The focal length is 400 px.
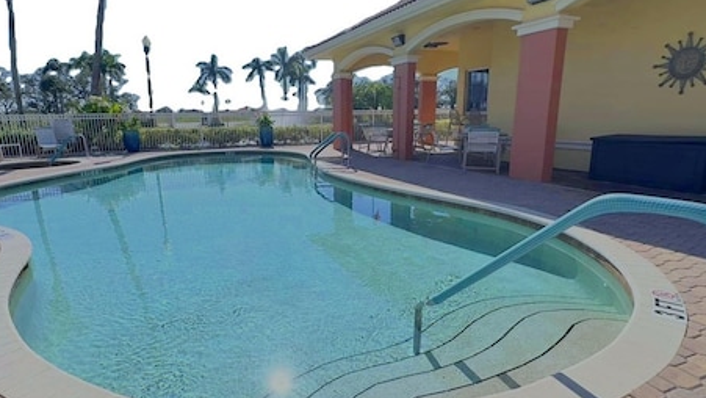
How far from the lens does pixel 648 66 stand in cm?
834

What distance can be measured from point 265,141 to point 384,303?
14.6 m

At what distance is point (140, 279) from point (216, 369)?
2.09 m

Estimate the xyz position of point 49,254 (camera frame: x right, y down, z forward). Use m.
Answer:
(-4.11, 0.75, 5.08)

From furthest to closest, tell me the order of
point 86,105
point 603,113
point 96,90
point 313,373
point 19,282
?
point 96,90
point 86,105
point 603,113
point 19,282
point 313,373

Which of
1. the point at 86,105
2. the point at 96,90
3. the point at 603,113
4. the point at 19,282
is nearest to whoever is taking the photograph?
the point at 19,282

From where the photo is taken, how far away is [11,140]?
43.8ft

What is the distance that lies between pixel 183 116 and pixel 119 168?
6.22 metres

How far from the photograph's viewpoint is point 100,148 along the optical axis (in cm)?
1494

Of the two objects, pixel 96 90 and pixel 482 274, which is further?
pixel 96 90

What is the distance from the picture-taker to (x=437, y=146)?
568 inches

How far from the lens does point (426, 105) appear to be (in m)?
17.3

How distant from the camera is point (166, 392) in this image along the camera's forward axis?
107 inches

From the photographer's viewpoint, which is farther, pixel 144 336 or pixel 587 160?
pixel 587 160

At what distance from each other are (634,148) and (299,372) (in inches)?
293

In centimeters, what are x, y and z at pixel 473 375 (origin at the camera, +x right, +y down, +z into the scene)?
(84, 125, 293)

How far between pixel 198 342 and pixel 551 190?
655cm

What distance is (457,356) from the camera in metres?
3.19

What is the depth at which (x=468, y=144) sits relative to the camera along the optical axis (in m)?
9.67

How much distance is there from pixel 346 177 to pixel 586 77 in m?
5.60

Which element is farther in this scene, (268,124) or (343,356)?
(268,124)

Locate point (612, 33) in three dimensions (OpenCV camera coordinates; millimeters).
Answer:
(5206, -3336, 8798)

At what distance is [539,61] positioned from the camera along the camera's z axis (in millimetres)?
7846
